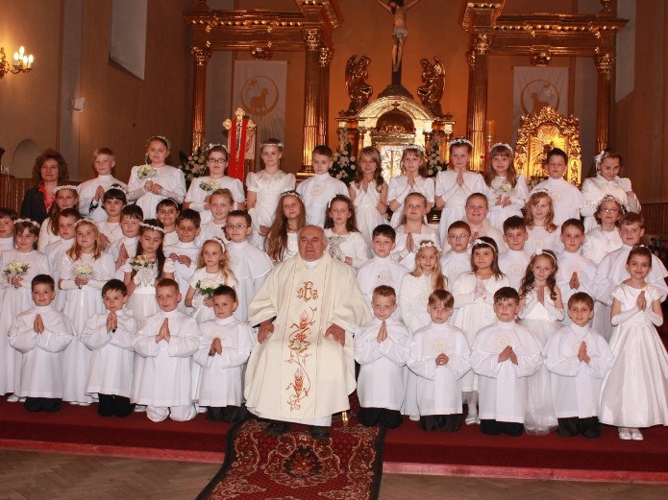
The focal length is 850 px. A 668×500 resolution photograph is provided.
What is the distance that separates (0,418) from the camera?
6.50 m

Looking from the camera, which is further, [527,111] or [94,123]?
[527,111]

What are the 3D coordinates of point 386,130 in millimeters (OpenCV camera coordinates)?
(1070, -2433, 17226)

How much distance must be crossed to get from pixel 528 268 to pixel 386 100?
10962 mm

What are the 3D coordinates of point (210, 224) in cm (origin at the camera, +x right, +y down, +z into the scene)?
(-118, -25, 811)

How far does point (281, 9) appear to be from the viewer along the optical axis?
19747mm

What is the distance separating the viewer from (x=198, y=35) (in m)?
18.8

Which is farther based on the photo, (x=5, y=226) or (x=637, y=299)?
(x=5, y=226)

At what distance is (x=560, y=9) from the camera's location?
63.8 ft

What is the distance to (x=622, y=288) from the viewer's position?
6.66m

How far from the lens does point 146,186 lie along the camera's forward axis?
8.14m

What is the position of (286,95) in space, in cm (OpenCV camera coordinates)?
(-109, -356, 1956)

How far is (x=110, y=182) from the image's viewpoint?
27.5ft

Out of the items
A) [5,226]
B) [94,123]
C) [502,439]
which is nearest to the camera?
[502,439]

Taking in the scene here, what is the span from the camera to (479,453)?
242 inches

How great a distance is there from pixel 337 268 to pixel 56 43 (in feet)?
29.0

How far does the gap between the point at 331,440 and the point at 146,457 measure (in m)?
1.39

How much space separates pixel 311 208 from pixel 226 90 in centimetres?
1177

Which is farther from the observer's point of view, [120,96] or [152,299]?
[120,96]

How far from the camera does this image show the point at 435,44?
65.5 ft

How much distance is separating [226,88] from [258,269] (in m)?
12.9

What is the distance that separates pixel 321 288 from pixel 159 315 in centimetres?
135

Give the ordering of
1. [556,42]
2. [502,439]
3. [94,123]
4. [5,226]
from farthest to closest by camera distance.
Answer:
[556,42] → [94,123] → [5,226] → [502,439]
